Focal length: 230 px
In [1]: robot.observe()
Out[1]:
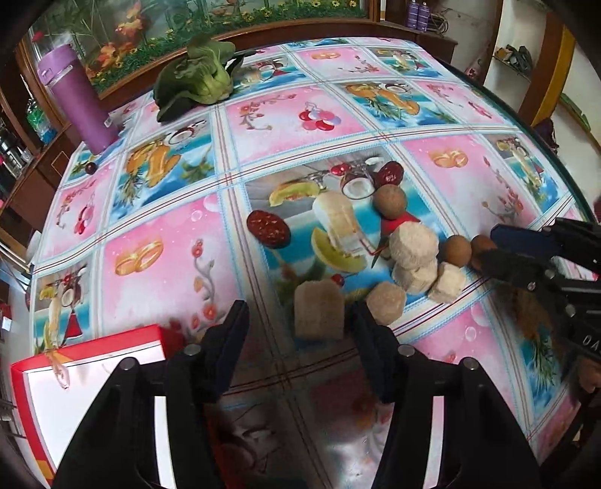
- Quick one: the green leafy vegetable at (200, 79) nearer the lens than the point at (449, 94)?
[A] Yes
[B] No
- [A] Yes
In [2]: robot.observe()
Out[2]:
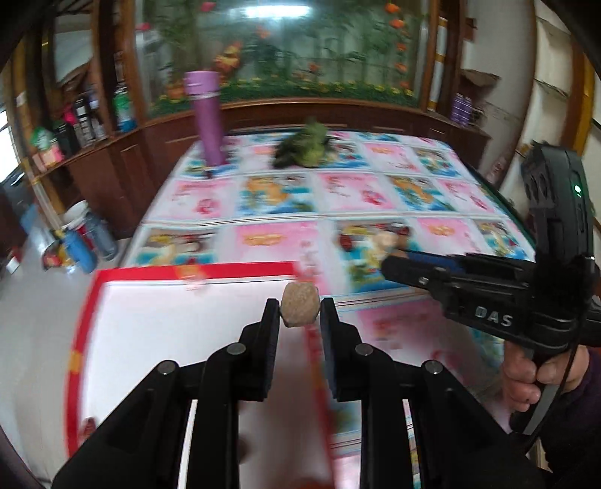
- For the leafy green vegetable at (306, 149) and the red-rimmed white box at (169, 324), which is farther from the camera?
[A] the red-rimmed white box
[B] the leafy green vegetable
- [B] the leafy green vegetable
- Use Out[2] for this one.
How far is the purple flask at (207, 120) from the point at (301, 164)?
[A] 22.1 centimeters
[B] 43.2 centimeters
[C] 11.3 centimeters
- [A] 22.1 centimeters
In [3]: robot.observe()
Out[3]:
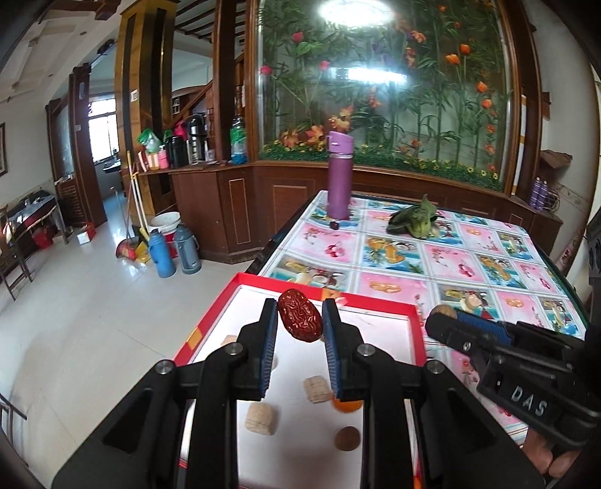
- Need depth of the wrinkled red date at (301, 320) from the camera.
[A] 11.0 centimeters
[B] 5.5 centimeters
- [A] 11.0 centimeters
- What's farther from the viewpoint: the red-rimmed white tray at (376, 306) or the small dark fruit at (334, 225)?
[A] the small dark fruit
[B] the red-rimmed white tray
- [A] the small dark fruit
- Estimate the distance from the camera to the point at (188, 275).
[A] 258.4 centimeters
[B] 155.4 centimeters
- [B] 155.4 centimeters
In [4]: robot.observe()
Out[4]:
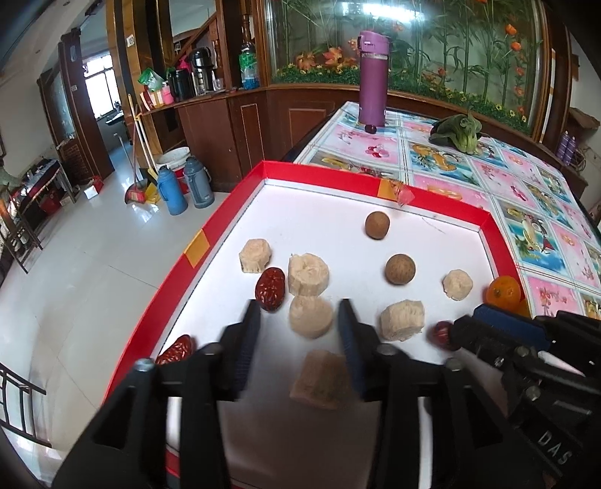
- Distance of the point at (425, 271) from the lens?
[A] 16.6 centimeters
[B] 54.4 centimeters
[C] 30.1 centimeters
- [A] 16.6 centimeters
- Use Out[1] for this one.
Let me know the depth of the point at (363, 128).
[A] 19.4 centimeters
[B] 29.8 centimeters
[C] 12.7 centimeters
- [A] 19.4 centimeters
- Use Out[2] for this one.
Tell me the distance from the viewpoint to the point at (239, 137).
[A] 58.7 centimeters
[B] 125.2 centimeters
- [A] 58.7 centimeters
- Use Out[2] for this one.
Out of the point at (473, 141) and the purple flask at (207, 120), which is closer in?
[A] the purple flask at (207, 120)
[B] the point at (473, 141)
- [A] the purple flask at (207, 120)
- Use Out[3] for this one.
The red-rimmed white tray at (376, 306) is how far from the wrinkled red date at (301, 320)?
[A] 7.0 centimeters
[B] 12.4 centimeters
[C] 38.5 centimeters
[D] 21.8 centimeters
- [D] 21.8 centimeters
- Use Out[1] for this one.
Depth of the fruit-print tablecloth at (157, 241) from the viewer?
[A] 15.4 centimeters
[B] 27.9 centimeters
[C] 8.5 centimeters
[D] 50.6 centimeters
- [A] 15.4 centimeters
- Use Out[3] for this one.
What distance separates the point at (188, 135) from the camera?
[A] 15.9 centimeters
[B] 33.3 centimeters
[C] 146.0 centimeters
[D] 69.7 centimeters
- [C] 146.0 centimeters
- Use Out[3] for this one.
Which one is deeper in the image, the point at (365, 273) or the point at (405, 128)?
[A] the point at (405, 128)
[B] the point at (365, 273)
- [A] the point at (405, 128)
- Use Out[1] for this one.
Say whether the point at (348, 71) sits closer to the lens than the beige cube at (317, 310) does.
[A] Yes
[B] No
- [B] No
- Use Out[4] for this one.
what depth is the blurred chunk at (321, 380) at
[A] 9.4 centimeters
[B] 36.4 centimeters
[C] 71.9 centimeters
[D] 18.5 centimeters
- [A] 9.4 centimeters
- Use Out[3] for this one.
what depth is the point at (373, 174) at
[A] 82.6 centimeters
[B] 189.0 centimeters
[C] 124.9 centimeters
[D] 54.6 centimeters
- [C] 124.9 centimeters
